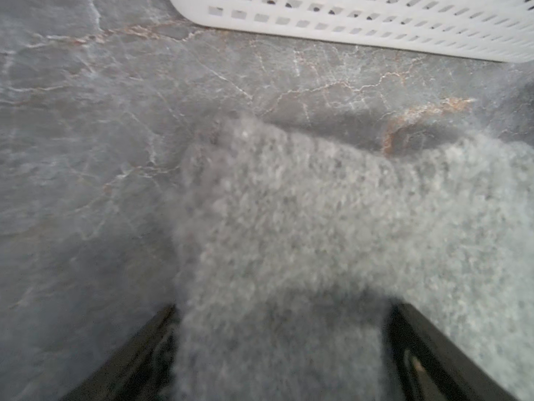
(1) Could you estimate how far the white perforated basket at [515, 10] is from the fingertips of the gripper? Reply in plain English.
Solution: The gap from the gripper tips to the white perforated basket at [515, 10] is around 17.6 centimetres.
